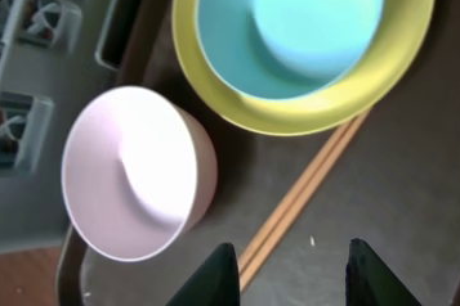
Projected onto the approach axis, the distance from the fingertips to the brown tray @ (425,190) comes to 0.145 metres.
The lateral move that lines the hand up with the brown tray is 0.087 metres right.
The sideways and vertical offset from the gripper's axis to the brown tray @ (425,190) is 0.087 metres right and 0.073 metres down.
